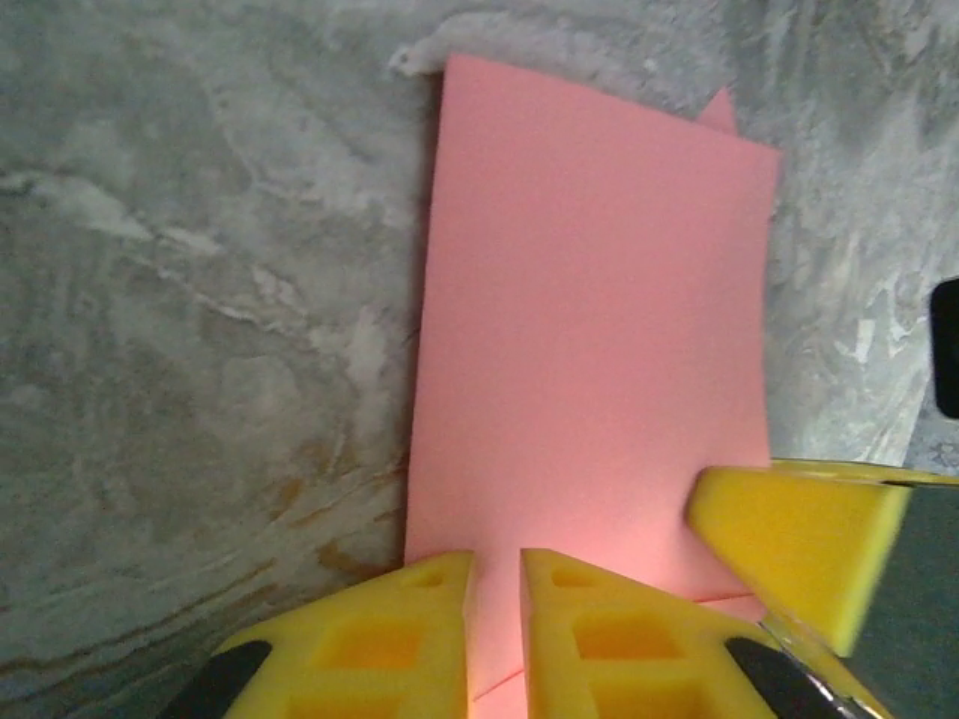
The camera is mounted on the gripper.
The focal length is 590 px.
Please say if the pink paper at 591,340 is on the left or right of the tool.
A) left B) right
B)
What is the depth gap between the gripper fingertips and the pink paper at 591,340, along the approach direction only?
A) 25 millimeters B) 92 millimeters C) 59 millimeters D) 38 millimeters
A)
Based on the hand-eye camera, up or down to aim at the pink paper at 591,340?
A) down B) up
B)
